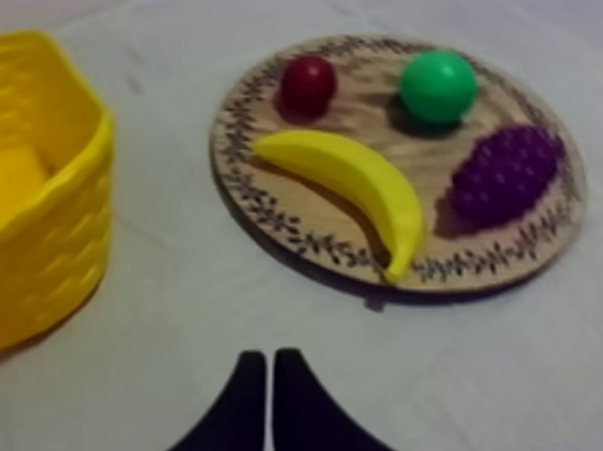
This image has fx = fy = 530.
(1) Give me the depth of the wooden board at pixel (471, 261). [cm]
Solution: 34.2 cm
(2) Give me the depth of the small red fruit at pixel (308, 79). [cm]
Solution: 42.1 cm
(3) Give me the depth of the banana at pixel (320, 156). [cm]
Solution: 37.5 cm
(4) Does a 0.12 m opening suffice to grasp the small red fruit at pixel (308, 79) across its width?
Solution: Yep
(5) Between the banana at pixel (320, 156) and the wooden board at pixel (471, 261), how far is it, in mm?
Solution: 130 mm
